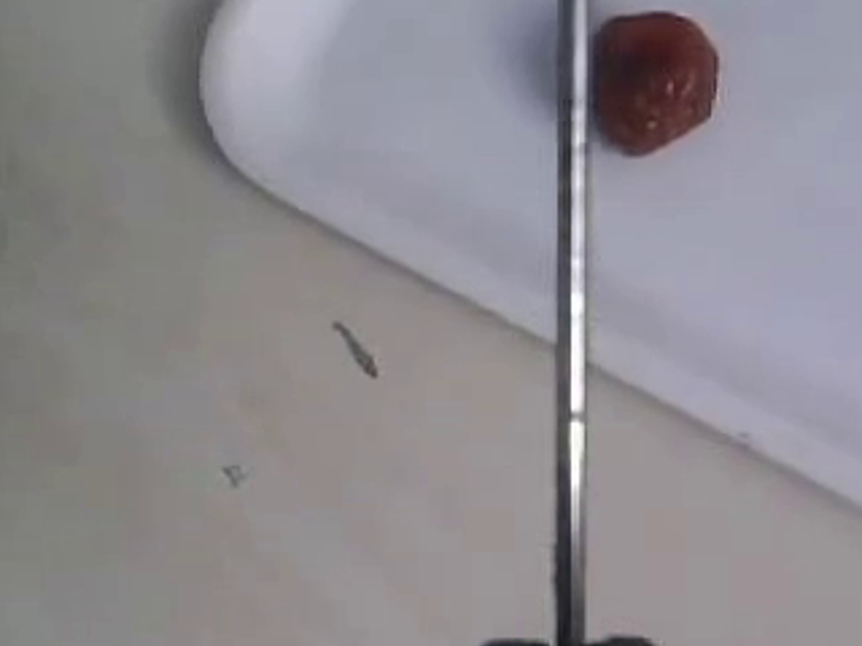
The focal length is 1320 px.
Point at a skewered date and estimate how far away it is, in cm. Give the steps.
Location: (655, 60)
Edges: (655, 14), (655, 149)
Size in pixels = 149 - 14 = 135 px
Physical size ~ 2.4 cm
Distance from the camera = focal length * physical size / size in pixels = 1320 * 2.4 / 135 = 23.5 cm
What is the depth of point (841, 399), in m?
0.23
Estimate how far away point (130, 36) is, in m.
0.28
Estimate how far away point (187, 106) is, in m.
0.27
